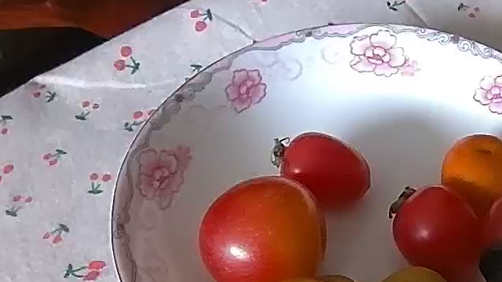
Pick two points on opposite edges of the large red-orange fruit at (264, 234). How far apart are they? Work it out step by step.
True size ≈ 4.2 cm
Endpoints: (201, 259), (321, 213)
Apparent size = √((321 - 201)² + (259 - 213)²) = 129 px
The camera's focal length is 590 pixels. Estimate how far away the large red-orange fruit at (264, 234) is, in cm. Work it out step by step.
Depth = focal length · true size / apparent size = 590 · 4.2 / 129 = 19.2 cm
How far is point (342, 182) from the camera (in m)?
0.22
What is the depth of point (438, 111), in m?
0.26
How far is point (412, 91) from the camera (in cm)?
26.1
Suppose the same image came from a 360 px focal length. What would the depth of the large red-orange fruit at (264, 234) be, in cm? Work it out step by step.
Depth = focal length · true size / apparent size = 360 · 4.2 / 129 = 11.7 cm
